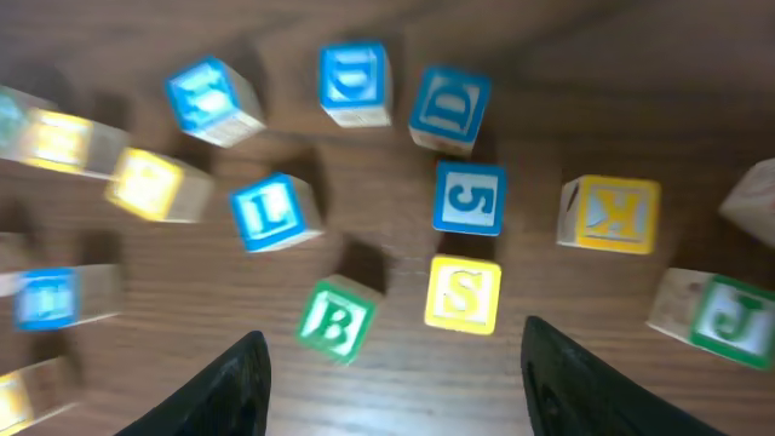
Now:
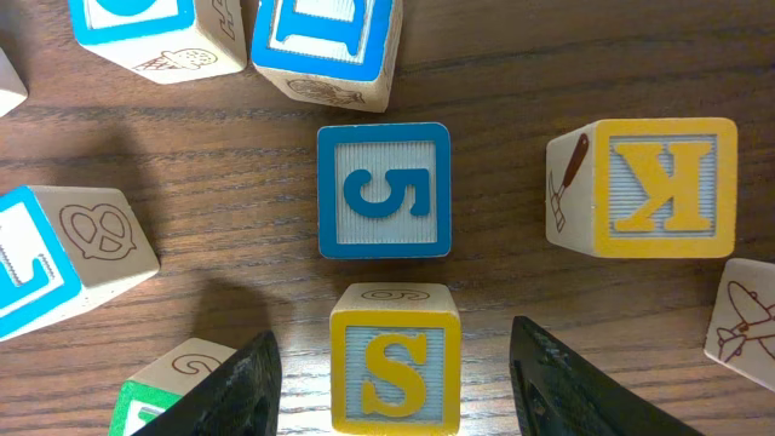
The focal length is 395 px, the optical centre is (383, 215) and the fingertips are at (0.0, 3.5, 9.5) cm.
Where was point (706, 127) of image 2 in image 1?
[642, 185]
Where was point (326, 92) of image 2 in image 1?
[440, 144]
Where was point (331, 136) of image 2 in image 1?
[445, 167]
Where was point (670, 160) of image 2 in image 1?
[621, 200]
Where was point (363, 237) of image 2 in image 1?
[456, 220]
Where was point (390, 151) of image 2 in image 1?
[475, 178]
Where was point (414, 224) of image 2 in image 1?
[483, 216]
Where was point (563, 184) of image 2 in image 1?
[567, 209]
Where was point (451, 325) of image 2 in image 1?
[496, 271]
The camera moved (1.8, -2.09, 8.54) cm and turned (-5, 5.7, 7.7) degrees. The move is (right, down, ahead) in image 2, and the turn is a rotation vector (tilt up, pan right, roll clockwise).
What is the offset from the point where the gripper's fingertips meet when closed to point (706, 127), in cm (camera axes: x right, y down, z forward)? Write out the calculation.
Match in image 1: (642, 185)
Lens distortion: small
Without the rotation = (642, 185) rotated by (5, -5.7, -7.7) degrees = (584, 122)
Disparity in x = 584 - 706 = -122 px
Pixels from centre = 584 - 383 = 201 px
Depth = (focal length * move right - pixels from centre * move ahead) / disparity = (395 * 1.8 - 201 * 8.54) / (-122) = (711 - 1716.54) / (-122) = -1005.54 / (-122) = 8.2 cm
Right of the camera = (x - centre x) * depth / focal length = (706 - 383) * 8.2 / 395 = 6.7 cm
Down from the camera = (y - centre y) * depth / focal length = (127 - 215) * 8.2 / 395 = -1.8 cm
Offset = (right, down, depth) - fingertips = (6.7, -1.8, 8.2) - (0.0, 3.5, 9.5) = (6.7, -5.3, -1.3) cm
Between the fingers? no
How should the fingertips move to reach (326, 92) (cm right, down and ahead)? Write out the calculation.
Match in image 1: (440, 144)
Lens distortion: small
Without the rotation = (440, 144) rotated by (5, -5.7, -7.7) degrees = (389, 104)
Disparity in x = 389 - 326 = 63 px
Pixels from centre = 389 - 383 = 6 px
Depth = (focal length * move right - pixels from centre * move ahead) / disparity = (395 * 1.8 - 6 * 8.54) / 63 = (711 - 51.24) / 63 = 659.76 / 63 = 10.5 cm
Right of the camera = (x - centre x) * depth / focal length = (326 - 383) * 10.5 / 395 = -1.5 cm
Down from the camera = (y - centre y) * depth / focal length = (92 - 215) * 10.5 / 395 = -3.3 cm
Offset = (right, down, depth) - fingertips = (-1.5, -3.3, 10.5) - (0.0, 3.5, 9.5) = (-1.5, -6.8, 1.0) cm
Between the fingers? no
